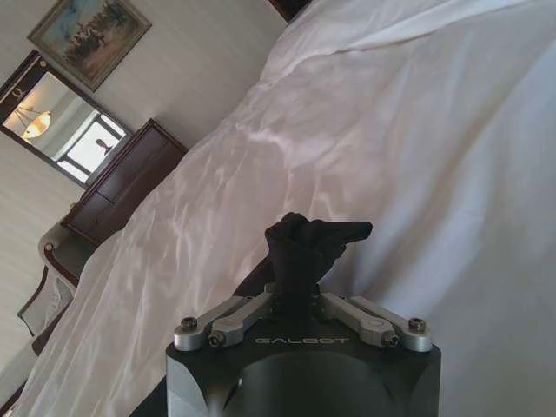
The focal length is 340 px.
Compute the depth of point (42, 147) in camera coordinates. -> It's about 9.8 feet away.
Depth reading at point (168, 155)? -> Estimated at 9.5 feet.
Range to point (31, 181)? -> Roughly 10.1 feet from the viewpoint.
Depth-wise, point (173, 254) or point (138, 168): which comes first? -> That would be point (173, 254).
